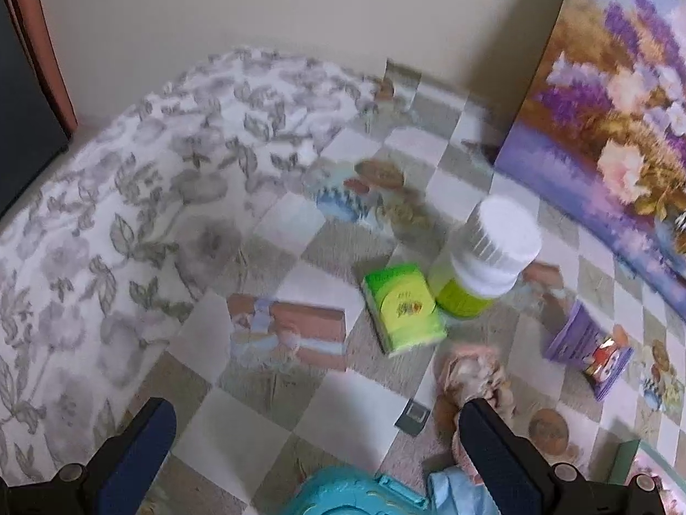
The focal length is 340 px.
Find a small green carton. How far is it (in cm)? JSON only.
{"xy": [400, 302], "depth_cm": 24.0}
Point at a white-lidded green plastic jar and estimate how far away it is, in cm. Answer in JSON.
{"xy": [485, 255], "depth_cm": 18.3}
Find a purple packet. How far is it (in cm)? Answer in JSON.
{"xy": [601, 354], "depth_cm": 21.5}
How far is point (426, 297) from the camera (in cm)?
24.3
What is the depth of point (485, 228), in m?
0.176
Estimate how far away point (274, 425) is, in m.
0.223
